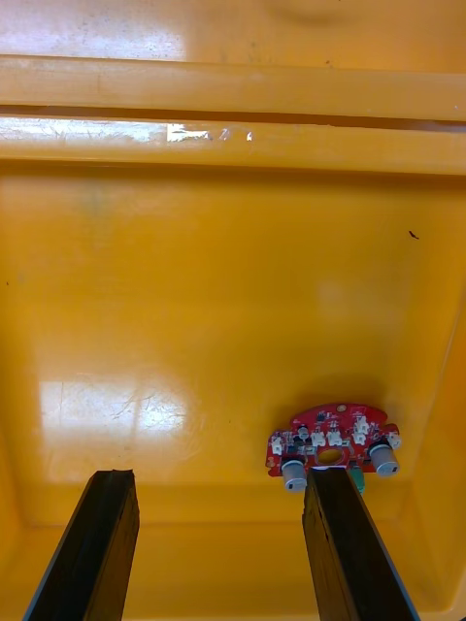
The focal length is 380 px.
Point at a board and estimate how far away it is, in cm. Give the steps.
Location: (329, 443)
Edges: (266, 456), (399, 433)
Span in pixels = √((399 - 266)² + (456 - 433)²) = 135 px
Physical span ≈ 9.3 cm
Distance from the camera = focal length × physical span / span in pixels = 380 × 9.3 / 135 = 26.2 cm
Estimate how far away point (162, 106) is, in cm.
13.6
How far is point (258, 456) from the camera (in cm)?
27.6
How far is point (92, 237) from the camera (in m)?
0.213
